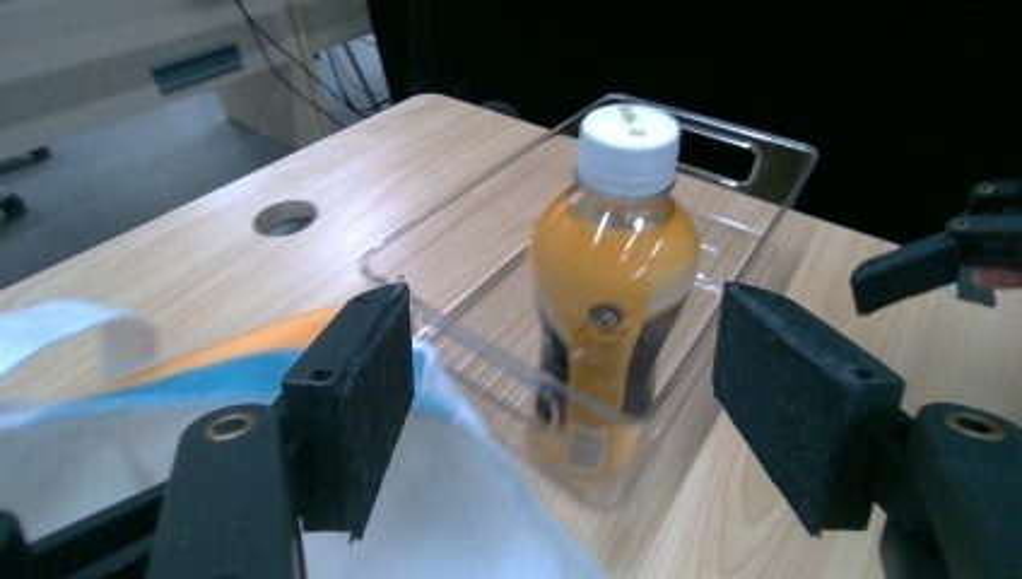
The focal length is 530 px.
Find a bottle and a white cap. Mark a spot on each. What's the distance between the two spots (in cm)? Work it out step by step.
Bottle: at (615, 237), depth ≈ 16.8 cm
White cap: at (630, 138), depth ≈ 15.2 cm
Offset across the image ≈ 2.7 cm
Depth offset = 16.8 - 15.2 = 1.6 cm
Total distance = √(offset across the image² + depth offset²) = √(2.7² + 1.6²) = 3.1 cm
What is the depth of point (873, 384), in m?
0.067
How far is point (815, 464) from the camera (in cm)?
7.4
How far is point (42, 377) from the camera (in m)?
0.311
